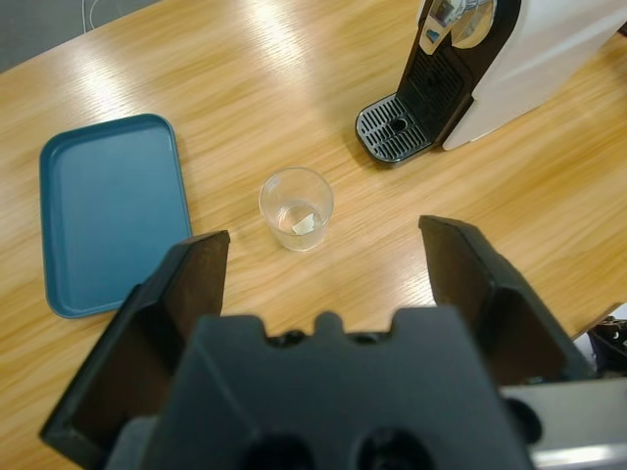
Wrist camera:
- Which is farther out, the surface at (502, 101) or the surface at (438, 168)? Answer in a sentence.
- Of the surface at (502, 101) and the surface at (438, 168), the one sitting further away is the surface at (438, 168).
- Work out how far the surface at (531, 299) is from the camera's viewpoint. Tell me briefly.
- The surface at (531, 299) is at a depth of 7.0 cm.
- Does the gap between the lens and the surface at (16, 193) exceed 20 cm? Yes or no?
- Yes
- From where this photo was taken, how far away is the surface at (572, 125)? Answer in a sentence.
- The z-distance from the camera to the surface at (572, 125) is 39.6 cm.
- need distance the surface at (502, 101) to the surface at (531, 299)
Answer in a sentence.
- The surface at (502, 101) and the surface at (531, 299) sit about 33.0 cm from each other.
